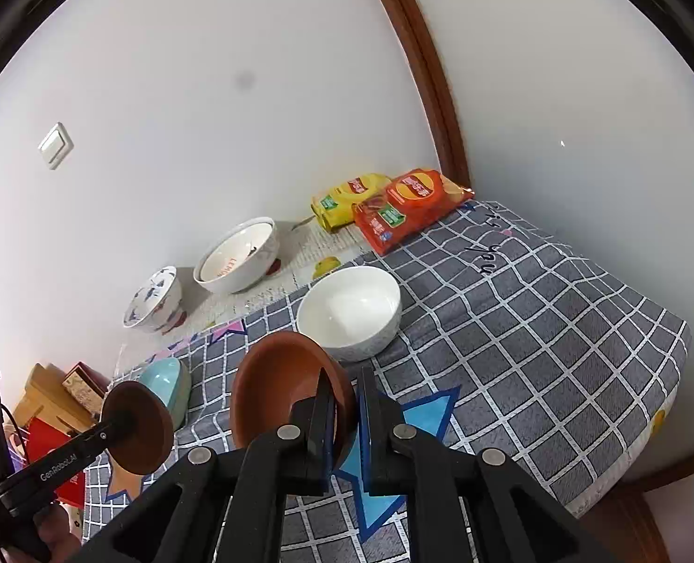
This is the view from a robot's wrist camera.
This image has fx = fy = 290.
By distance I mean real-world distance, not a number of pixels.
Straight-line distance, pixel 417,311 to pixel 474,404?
14.1 cm

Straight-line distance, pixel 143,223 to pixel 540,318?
76.9 cm

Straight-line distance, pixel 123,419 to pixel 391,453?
20.7 cm

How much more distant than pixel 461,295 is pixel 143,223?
21.9 cm

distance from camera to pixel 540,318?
27.4 cm

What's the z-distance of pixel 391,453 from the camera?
7.0 cm

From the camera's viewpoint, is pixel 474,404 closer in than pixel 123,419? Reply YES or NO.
NO

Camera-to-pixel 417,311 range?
35.0 cm

